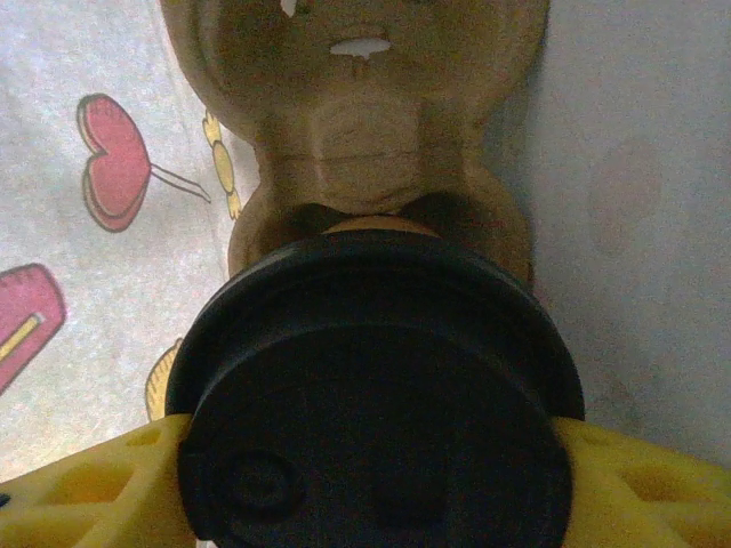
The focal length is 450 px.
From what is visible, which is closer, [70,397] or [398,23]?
[70,397]

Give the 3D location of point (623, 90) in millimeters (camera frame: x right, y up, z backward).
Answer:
(52, 38, -90)

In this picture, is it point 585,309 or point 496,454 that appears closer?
point 496,454

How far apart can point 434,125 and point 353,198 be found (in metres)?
0.033

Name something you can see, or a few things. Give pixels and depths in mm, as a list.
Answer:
- beige pulp carrier [355, 114]: 132 mm
- black lid [377, 400]: 76 mm

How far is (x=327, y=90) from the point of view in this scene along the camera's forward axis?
0.141 meters

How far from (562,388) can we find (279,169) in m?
0.103

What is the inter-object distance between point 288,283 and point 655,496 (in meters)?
0.070

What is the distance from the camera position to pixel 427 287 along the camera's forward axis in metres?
0.083

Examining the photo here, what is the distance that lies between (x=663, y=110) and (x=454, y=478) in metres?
0.076

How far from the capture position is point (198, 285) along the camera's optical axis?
14.0 centimetres

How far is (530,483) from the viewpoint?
0.262 feet

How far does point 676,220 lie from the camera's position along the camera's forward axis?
0.252ft

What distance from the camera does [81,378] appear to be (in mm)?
93

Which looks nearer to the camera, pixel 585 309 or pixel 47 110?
pixel 47 110

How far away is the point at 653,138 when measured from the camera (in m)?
0.082

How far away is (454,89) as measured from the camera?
0.136m

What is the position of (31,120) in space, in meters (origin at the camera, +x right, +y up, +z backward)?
(-0.061, 0.029, -0.081)
